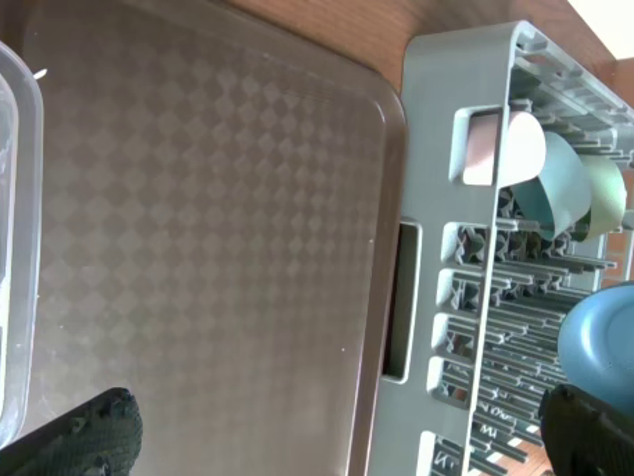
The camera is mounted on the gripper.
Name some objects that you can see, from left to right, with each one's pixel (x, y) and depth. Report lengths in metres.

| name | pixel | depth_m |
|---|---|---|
| pink cup | [523, 156] | 0.375 |
| light blue cup | [559, 196] | 0.440 |

